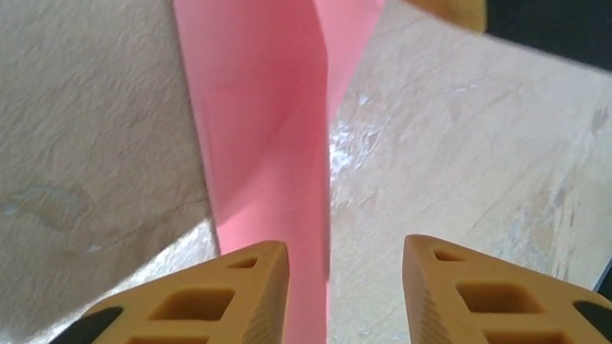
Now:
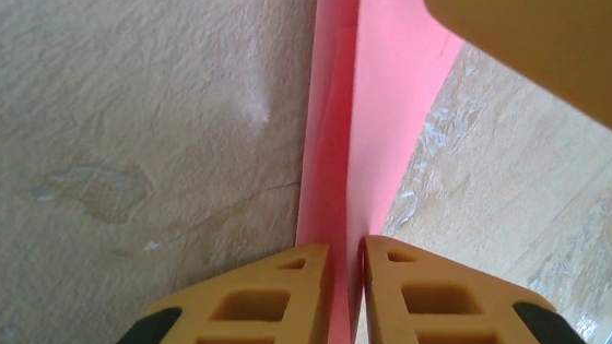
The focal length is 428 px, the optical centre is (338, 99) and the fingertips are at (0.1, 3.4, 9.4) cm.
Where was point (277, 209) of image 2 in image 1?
[198, 218]
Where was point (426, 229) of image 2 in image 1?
[341, 235]
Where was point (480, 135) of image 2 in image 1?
[382, 154]
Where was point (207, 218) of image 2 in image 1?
[139, 226]
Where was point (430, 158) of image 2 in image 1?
[335, 174]
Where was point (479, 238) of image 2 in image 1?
[396, 244]
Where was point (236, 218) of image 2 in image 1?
[164, 226]
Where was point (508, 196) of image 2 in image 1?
[421, 205]
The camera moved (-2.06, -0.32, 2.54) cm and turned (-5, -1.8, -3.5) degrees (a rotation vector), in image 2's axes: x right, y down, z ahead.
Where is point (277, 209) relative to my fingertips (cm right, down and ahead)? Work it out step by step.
Match in image 1: (198, 218)
Lens distortion: small
With the camera's turn undone = (198, 218) rotated by (5, 1.8, 3.5) degrees = (210, 170)
Disparity in x = 210 - 277 = -67 px
Pixels from centre = 210 - 338 = -128 px
Depth = (focal length × move right - pixels from centre × move ahead) / disparity = (428 × (-2.06) - (-128) × 2.54) / (-67) = (-881.68 - (-325.12)) / (-67) = -556.56 / (-67) = 8.3 cm
Right of the camera = (x - centre x) × depth / focal length = (277 - 338) × 8.3 / 428 = -1.2 cm
Down from the camera = (y - centre y) × depth / focal length = (209 - 99) × 8.3 / 428 = 2.1 cm
From the fingertips = (right, down, depth) - fingertips = (-1.2, 2.1, 8.3) - (0.1, 3.4, 9.4) = (-1.3, -1.3, -1.1) cm
Would the fingertips close on that exact spot? maybe
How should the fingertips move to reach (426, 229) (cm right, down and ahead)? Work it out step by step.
Match in image 1: (341, 235)
Lens distortion: small
With the camera's turn undone = (341, 235) rotated by (5, 1.8, 3.5) degrees = (347, 195)
Disparity in x = 347 - 426 = -79 px
Pixels from centre = 347 - 338 = 9 px
Depth = (focal length × move right - pixels from centre × move ahead) / disparity = (428 × (-2.06) - 9 × 2.54) / (-79) = (-881.68 - 22.86) / (-79) = -904.54 / (-79) = 11.4 cm
Right of the camera = (x - centre x) × depth / focal length = (426 - 338) × 11.4 / 428 = 2.3 cm
Down from the camera = (y - centre y) × depth / focal length = (229 - 99) × 11.4 / 428 = 3.5 cm
From the fingertips = (right, down, depth) - fingertips = (2.3, 3.5, 11.4) - (0.1, 3.4, 9.4) = (2.2, 0.1, 2.0) cm
Would the fingertips close on that exact spot? no
